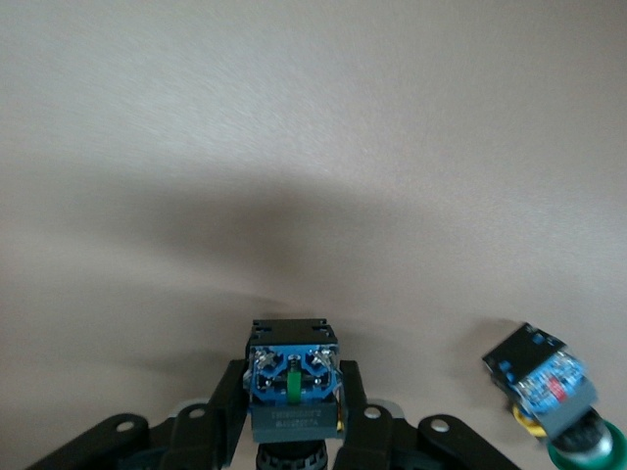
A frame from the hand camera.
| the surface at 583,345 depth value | 8.5 inches |
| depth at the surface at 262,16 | 6.0 inches |
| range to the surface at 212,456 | 3.6 inches |
